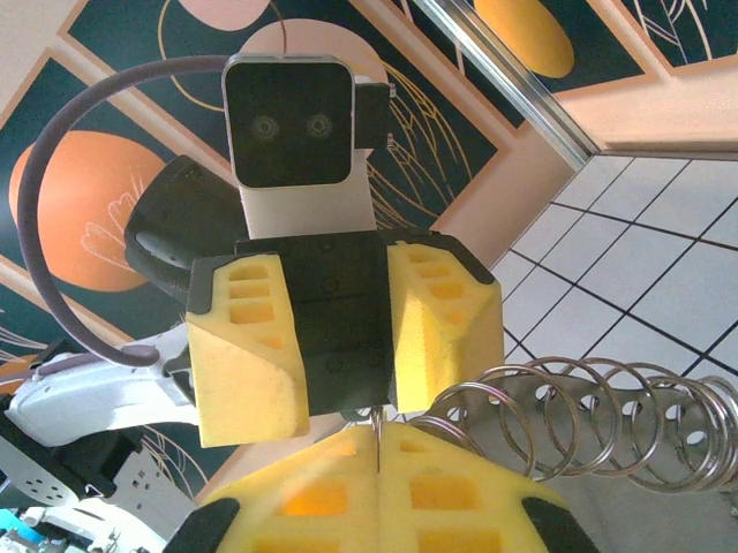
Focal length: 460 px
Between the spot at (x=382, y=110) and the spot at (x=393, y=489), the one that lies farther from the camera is the spot at (x=382, y=110).
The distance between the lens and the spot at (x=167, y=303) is 78.4 centimeters.
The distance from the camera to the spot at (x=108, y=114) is 69.0 centimeters.
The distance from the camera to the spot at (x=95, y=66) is 66.9 centimeters.
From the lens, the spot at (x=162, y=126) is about 70.4 centimeters away.
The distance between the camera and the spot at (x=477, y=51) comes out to 70.7 centimeters.
